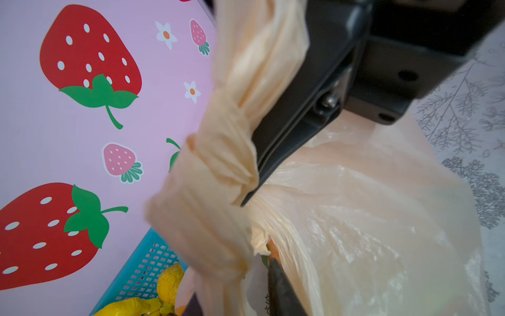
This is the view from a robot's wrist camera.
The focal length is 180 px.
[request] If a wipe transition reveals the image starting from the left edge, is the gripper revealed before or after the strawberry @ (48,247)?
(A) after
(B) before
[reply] A
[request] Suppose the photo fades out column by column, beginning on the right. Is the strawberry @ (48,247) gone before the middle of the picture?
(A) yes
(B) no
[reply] B
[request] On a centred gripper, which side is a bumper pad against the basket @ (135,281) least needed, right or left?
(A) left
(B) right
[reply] B
